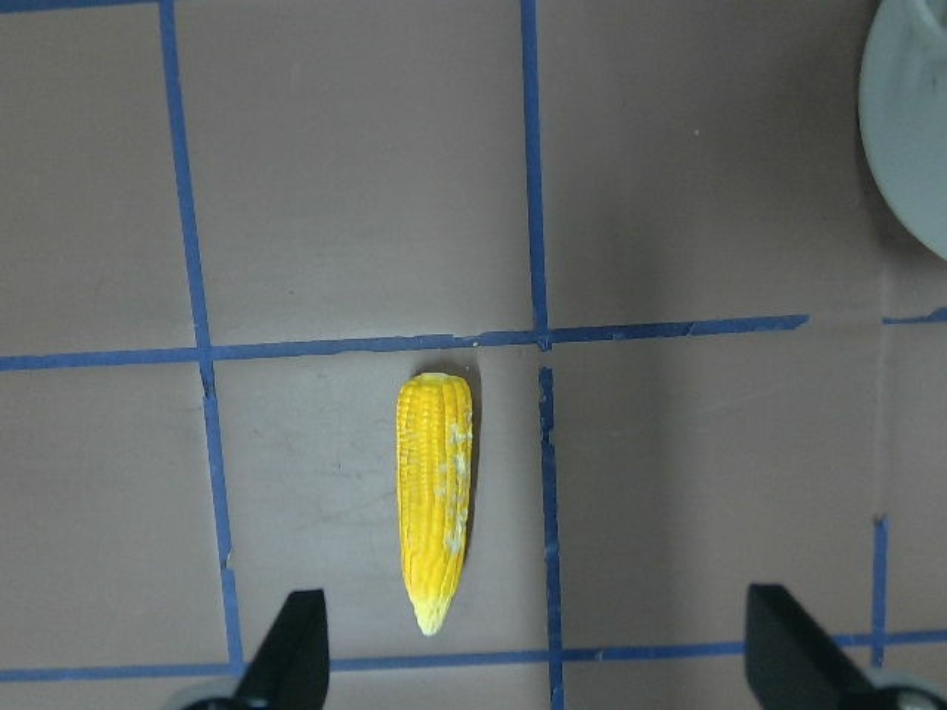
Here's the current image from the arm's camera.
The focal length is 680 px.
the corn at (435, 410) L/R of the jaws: Left
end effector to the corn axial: 283mm
